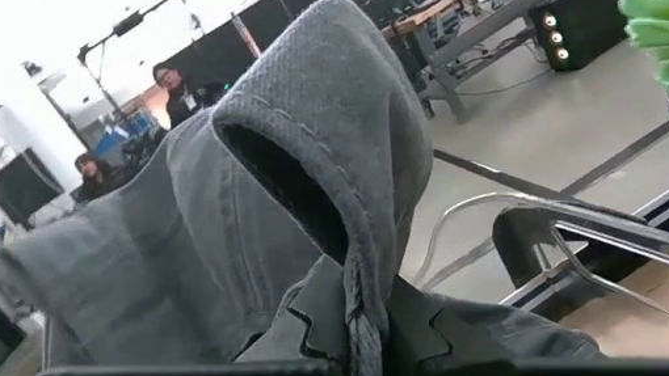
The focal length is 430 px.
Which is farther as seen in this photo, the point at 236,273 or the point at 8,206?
the point at 8,206

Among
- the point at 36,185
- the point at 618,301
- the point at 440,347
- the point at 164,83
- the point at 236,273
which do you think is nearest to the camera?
the point at 440,347

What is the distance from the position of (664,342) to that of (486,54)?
3.48 m

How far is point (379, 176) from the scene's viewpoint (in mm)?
94

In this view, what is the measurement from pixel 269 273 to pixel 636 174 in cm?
203.1

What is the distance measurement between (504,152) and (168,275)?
2.57 m

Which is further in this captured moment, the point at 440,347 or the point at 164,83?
the point at 164,83

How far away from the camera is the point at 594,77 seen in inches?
109.87

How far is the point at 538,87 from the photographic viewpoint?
3.11m

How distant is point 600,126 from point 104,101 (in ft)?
12.97

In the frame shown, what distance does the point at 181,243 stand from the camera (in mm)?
179

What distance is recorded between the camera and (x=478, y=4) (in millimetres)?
3270

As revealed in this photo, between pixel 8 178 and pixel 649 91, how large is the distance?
3986mm

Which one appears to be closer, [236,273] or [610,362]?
[610,362]

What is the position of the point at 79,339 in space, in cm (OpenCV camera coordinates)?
(-10.1, 6.0, 16.1)

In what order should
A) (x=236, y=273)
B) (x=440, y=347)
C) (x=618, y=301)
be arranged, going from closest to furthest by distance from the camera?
(x=440, y=347) → (x=236, y=273) → (x=618, y=301)

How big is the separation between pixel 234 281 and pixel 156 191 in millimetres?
58

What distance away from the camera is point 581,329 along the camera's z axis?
10.69 inches

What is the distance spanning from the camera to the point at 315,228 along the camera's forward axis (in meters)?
0.10

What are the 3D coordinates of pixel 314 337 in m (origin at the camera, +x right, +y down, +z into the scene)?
(-0.003, 0.023, 0.064)

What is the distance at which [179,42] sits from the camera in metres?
4.09

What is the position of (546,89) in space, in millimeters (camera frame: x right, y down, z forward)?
(1457, -675, 3007)

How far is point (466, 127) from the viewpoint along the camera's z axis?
10.283 ft
